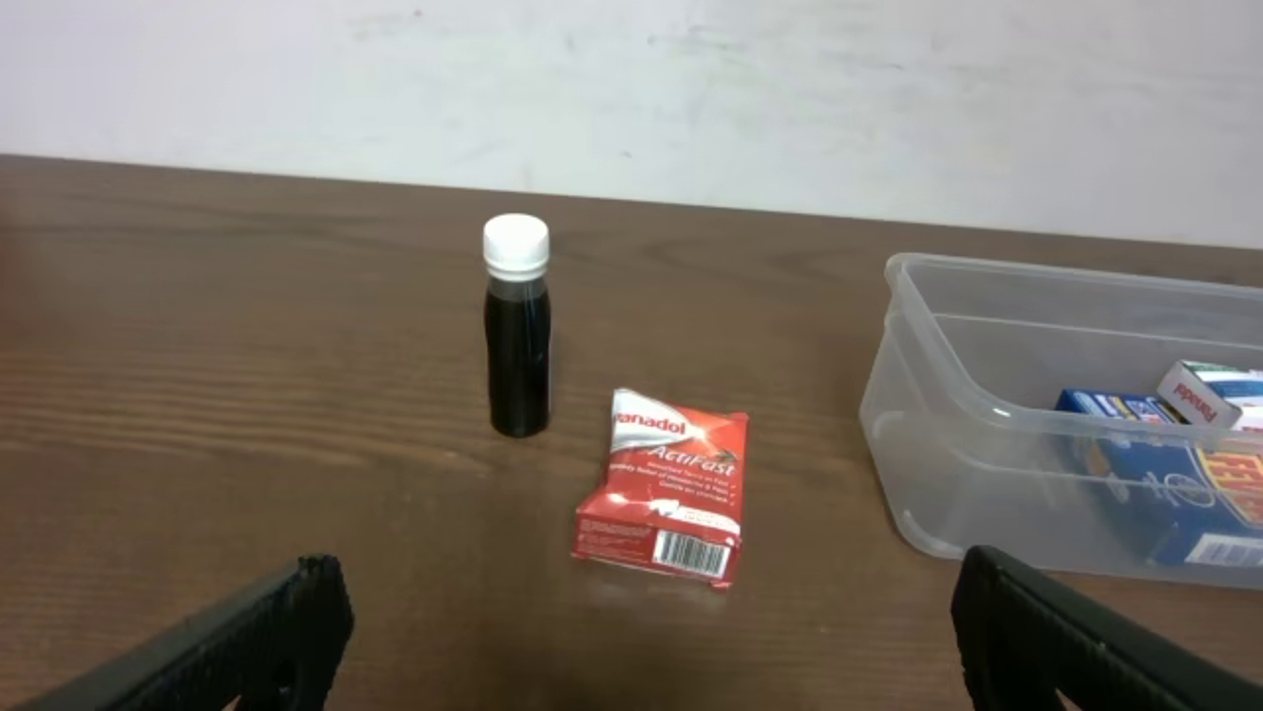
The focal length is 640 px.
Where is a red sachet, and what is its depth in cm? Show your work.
Position in the image: (664, 484)
Edges: (650, 570), (684, 407)
Span in pixels = √((684 − 650)² + (570 − 407)²) = 167 px
Actual span ≈ 7.9 cm
Distance = focal length × actual span ÷ span in pixels = 640 × 7.9 ÷ 167 = 30.3 cm
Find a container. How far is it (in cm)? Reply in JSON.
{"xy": [928, 455], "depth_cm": 28.4}
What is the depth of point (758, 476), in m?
0.335
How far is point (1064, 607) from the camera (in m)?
0.073
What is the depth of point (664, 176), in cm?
59.3
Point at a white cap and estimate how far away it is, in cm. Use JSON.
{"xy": [518, 245], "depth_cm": 28.3}
